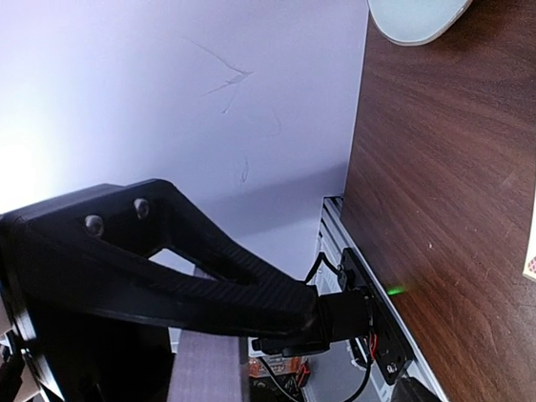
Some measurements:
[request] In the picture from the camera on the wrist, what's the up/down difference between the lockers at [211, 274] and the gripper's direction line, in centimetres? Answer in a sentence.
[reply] This photo doesn't show any lockers.
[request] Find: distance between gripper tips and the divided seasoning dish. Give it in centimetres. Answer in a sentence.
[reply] I can't tell, because I don't see any divided seasoning dish.
